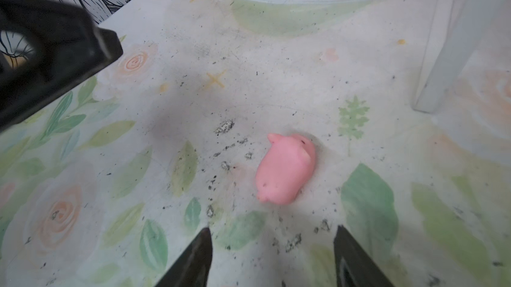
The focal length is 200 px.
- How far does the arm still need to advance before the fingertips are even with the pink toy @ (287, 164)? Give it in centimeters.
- 3.7 cm
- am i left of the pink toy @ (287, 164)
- yep
